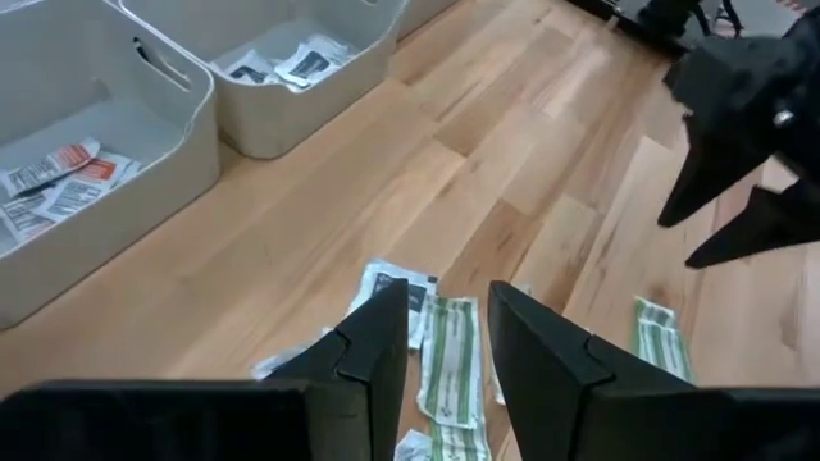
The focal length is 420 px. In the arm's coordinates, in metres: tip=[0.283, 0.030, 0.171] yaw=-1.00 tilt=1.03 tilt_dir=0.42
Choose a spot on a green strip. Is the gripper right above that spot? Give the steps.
Green strip: pixel (440, 307)
Where the gripper would land: (363, 441)
Gap right in the picture: about 0.046 m
Gap up in the picture: about 0.085 m
Picture right, in the arm's axes = (cos(yaw), sin(yaw)) = (cos(-1.00), sin(-1.00)) = (0.540, -0.841)
Picture up, in the arm's axes = (-sin(yaw), cos(yaw)) = (0.841, 0.540)
Move = gap right * picture right + gap up * picture up = 0.046 * (0.540, -0.841) + 0.085 * (0.841, 0.540) = (0.096, 0.007) m
Target = tip + move = (0.283, 0.030) + (0.096, 0.007) = (0.379, 0.037) m
Distance to move = sqrt(0.096^2 + 0.007^2) = 0.096 m
Lined up (within 0.02 m)? 0.096 >= 0.02, so no
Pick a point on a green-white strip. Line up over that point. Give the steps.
Green-white strip: pixel (659, 345)
Where the gripper would land: (363, 441)
Gap right in the picture: about 0.214 m
Gap up in the picture: about 0.072 m
Picture right, in the arm's axes = (cos(yaw), sin(yaw)) = (cos(-1.00), sin(-1.00)) = (0.540, -0.841)
Picture up, in the arm's axes = (-sin(yaw), cos(yaw)) = (0.841, 0.540)
Move = gap right * picture right + gap up * picture up = 0.214 * (0.540, -0.841) + 0.072 * (0.841, 0.540) = (0.176, -0.141) m
Target = tip + move = (0.283, 0.030) + (0.176, -0.141) = (0.459, -0.111) m
Distance to move = sqrt(0.176^2 + (-0.141)^2) = 0.226 m
Already lined up (within 0.02 m)? 0.226 >= 0.02, so no
